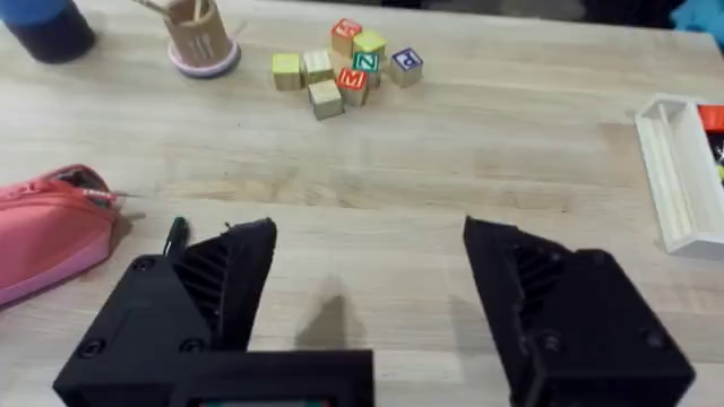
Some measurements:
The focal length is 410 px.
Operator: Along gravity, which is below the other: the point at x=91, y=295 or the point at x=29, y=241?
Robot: point at x=91, y=295
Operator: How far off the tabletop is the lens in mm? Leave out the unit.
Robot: 385
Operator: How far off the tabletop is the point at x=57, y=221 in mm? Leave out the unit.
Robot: 67
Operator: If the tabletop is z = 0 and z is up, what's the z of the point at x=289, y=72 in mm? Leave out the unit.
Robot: 30
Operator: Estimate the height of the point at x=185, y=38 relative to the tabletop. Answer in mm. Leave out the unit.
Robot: 55
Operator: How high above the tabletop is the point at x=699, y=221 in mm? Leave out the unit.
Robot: 22
